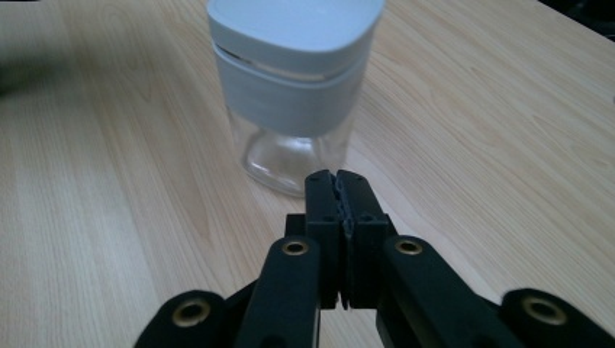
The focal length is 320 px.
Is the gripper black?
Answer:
Yes, it's black.
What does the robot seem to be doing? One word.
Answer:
Reaching
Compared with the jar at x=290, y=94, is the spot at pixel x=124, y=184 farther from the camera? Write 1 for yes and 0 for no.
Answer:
1
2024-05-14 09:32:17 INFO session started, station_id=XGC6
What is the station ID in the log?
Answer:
The station ID is XGC6.
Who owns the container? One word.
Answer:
Unknown
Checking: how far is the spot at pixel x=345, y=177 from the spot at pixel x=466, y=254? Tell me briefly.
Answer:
It's about 0.154 m.
